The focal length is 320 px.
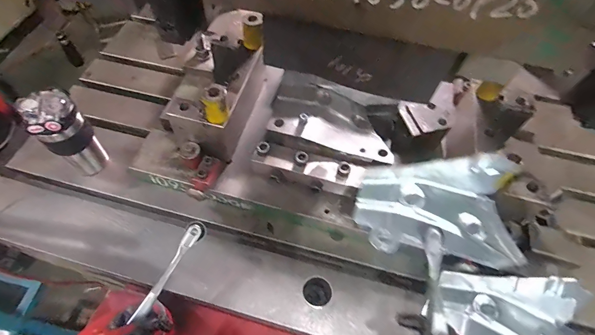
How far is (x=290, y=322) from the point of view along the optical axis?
0.537 m

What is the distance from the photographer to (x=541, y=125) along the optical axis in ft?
2.688

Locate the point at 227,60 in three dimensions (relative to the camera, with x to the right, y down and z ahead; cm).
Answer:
(-15.0, -22.4, 67.2)

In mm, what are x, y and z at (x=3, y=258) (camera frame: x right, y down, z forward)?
(-614, 190, 619)

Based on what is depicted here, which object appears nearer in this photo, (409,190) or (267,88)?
(409,190)

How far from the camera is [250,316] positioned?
53.8cm

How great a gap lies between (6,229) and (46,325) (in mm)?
409

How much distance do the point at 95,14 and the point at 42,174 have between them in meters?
2.035

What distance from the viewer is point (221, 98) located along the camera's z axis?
51.6 cm

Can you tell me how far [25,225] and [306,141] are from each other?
1.832ft

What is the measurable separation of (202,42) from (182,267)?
0.487 m

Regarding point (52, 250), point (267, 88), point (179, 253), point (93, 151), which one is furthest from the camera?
point (267, 88)

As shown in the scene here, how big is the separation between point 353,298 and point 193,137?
413 millimetres

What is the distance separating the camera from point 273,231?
24.41 inches

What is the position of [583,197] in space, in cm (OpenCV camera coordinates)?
(59.4, 6.5, 72.0)

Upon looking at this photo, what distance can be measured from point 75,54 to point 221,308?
6.972 ft

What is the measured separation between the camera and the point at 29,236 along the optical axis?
56.2 cm

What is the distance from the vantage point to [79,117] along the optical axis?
21.48 inches

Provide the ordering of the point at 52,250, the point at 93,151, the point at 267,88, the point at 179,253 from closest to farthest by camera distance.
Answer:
the point at 179,253, the point at 52,250, the point at 93,151, the point at 267,88

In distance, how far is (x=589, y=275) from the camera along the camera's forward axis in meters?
0.564

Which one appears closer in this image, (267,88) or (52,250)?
(52,250)

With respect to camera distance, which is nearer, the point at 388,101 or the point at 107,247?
the point at 107,247

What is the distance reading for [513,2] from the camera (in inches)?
11.22
